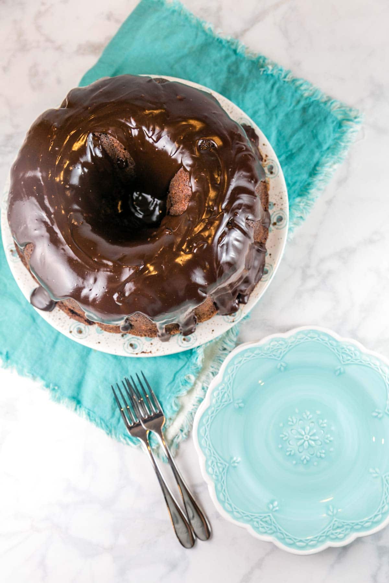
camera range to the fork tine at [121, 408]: 69.3 cm
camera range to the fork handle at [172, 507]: 69.9 cm
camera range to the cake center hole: 64.9 cm
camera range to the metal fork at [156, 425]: 69.5 cm
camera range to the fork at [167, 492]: 69.8 cm
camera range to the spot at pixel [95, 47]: 73.9 cm
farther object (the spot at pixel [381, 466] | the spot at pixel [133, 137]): the spot at pixel [381, 466]
